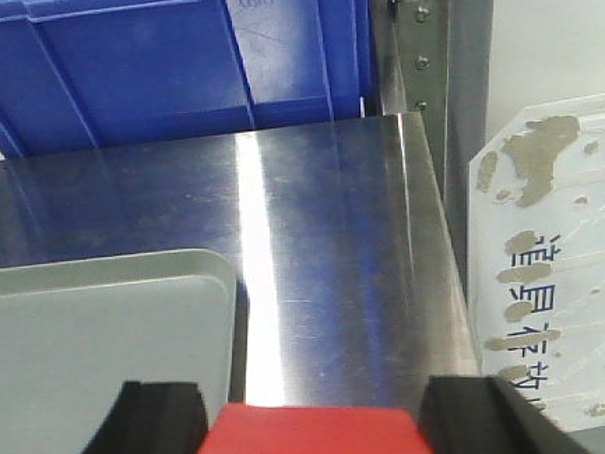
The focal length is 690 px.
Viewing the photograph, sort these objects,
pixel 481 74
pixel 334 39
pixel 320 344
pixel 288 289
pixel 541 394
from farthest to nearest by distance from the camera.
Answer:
pixel 541 394, pixel 481 74, pixel 334 39, pixel 288 289, pixel 320 344

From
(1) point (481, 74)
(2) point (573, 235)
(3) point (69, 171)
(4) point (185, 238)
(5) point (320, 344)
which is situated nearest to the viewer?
(5) point (320, 344)

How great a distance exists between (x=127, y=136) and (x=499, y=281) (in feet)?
1.874

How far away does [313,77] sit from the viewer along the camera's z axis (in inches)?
21.31

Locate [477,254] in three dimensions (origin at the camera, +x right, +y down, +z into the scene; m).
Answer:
(0.229, 0.037, 0.911)

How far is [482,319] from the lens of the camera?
995 mm

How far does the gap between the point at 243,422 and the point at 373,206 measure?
0.382 metres

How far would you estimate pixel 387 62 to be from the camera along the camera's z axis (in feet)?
2.000

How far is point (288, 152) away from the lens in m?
0.535

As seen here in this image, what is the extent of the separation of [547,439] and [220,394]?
0.306 meters

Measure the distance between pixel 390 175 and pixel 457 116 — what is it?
350mm

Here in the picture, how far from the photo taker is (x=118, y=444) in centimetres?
9.4

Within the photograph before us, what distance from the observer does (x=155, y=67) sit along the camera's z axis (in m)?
0.529

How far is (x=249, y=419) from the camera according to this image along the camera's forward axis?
0.103 metres

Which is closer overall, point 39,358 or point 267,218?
point 39,358

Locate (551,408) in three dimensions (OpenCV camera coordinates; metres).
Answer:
(0.412, 0.301, 1.149)

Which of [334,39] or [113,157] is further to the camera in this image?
[113,157]

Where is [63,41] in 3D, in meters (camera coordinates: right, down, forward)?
(-0.171, -0.133, 0.506)

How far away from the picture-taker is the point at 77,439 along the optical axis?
1.226 feet

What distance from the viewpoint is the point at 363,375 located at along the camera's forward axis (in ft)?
1.242

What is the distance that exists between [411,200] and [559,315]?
61.7 centimetres

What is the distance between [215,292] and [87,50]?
0.212 metres

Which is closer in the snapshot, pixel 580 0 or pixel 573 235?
pixel 580 0
